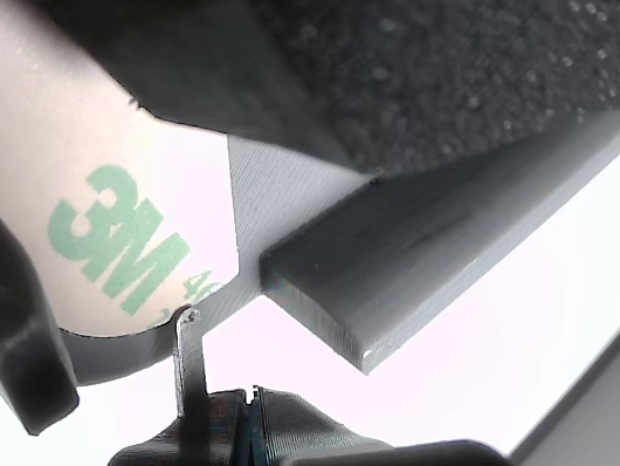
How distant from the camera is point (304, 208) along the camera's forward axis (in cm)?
11.8

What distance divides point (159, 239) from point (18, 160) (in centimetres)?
2.6

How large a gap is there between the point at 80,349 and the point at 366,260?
0.044 meters

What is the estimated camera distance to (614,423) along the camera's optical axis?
0.694m

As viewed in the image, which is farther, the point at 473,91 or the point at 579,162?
the point at 579,162

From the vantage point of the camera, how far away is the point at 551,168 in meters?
0.135

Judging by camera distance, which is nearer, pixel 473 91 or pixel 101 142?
pixel 473 91

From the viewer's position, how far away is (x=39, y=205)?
0.081 m

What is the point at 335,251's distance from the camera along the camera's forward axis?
118 millimetres

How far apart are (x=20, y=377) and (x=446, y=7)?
0.144 ft

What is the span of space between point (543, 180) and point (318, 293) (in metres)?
0.047

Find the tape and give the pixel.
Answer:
(114, 235)

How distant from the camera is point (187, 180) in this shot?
0.316 ft

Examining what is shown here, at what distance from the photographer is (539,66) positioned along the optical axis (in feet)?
0.180

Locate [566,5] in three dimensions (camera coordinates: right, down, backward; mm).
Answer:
(17, -15, -48)

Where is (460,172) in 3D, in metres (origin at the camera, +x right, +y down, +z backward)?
(0.025, -0.010, -0.131)

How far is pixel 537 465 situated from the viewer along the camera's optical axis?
26.63 inches

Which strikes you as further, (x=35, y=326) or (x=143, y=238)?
(x=143, y=238)
